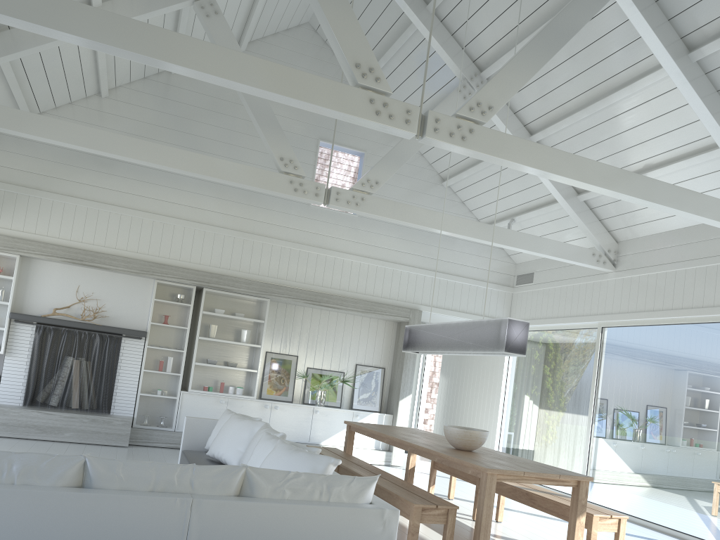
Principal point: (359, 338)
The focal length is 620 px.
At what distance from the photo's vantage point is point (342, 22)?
4.37 meters

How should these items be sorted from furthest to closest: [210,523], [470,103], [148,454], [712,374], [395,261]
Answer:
[395,261], [148,454], [712,374], [470,103], [210,523]

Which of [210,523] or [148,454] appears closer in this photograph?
[210,523]

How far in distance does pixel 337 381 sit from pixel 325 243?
2.10 meters

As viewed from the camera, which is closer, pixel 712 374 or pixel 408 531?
pixel 408 531

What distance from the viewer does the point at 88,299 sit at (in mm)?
8047

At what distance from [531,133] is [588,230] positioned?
1.44 metres

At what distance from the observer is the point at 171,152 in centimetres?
618

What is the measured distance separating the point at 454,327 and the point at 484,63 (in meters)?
3.67

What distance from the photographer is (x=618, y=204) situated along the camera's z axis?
25.1ft

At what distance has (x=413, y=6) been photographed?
23.4 ft

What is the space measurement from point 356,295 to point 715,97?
5.15m

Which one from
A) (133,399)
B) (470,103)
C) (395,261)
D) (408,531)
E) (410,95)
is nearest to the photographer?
(408,531)

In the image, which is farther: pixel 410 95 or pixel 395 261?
pixel 395 261

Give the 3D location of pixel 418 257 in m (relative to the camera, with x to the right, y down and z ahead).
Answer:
(0.92, -1.25, 9.67)

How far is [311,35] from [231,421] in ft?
19.9

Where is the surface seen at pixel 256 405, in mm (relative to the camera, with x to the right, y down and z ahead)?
(-1464, 957, 8812)

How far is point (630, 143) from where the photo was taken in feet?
22.3

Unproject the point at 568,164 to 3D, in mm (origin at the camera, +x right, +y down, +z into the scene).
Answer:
(1694, -1407, 5036)

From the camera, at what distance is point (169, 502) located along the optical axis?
114 inches

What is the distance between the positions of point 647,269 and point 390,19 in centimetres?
450

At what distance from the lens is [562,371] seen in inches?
351

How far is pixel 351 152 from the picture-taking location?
31.1 feet
